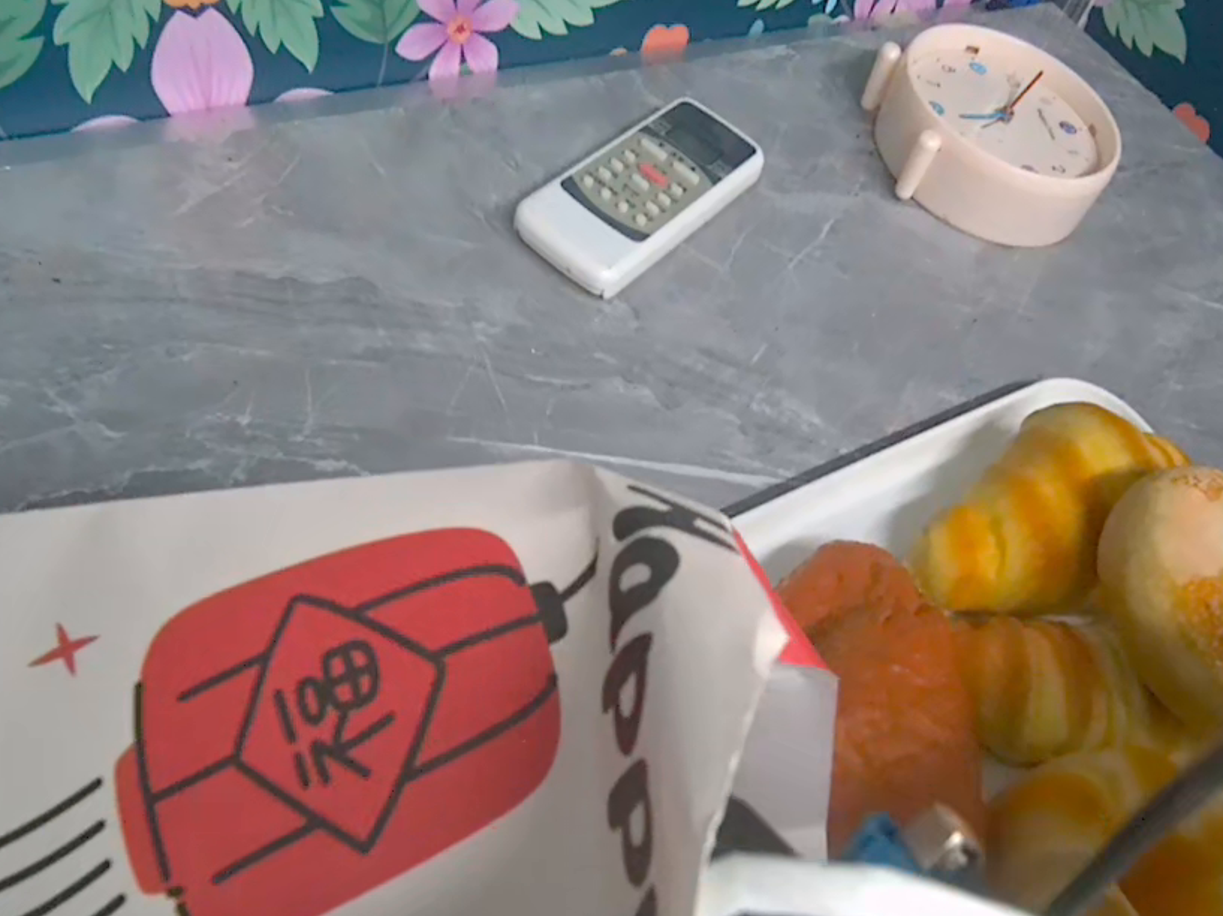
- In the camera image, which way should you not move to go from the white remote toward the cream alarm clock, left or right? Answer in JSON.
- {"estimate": "left"}
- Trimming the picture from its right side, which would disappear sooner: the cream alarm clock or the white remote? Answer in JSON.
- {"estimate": "the cream alarm clock"}
